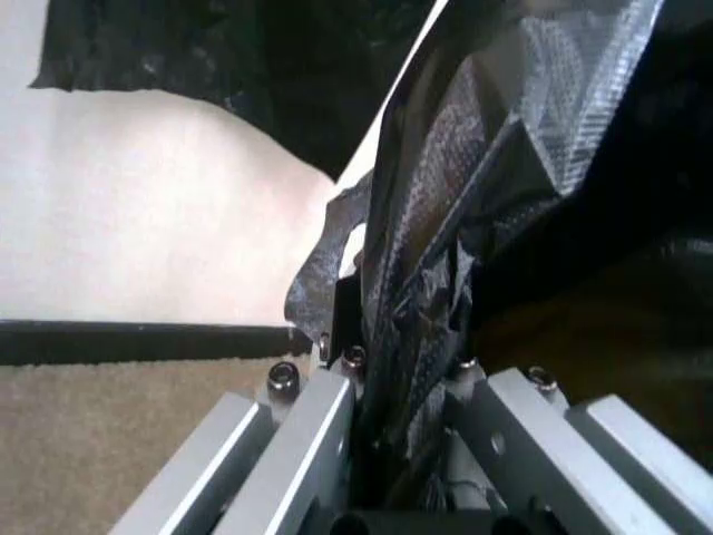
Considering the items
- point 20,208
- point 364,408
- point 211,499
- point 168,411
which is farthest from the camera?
point 168,411

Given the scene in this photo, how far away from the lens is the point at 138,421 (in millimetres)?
457

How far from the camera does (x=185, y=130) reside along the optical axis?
380 mm

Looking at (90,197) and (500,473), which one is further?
(90,197)

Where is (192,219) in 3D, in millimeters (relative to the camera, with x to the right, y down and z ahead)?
(-197, -48, 439)

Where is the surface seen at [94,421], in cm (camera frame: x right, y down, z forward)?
(-31.1, 13.5, 42.9)

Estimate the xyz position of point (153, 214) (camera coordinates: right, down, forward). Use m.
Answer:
(-0.229, -0.048, 0.411)

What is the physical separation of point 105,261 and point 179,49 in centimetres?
21.6

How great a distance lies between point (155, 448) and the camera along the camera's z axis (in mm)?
449

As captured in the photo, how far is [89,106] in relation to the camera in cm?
32.8

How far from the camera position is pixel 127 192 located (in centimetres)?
38.4

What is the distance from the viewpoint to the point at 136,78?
300 mm

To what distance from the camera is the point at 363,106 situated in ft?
1.334

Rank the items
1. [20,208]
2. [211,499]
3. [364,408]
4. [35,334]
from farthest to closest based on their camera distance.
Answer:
[35,334]
[20,208]
[364,408]
[211,499]

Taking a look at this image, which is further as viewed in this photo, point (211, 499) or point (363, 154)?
point (363, 154)

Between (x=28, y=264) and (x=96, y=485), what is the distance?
0.191 meters

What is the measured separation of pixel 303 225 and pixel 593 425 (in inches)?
18.93

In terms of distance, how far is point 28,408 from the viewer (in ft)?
1.316

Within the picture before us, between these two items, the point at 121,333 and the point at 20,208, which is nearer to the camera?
the point at 20,208

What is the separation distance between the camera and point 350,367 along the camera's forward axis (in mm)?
96

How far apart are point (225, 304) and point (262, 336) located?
91 mm

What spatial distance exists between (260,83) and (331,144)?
3.70 inches

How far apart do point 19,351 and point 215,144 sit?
289 mm
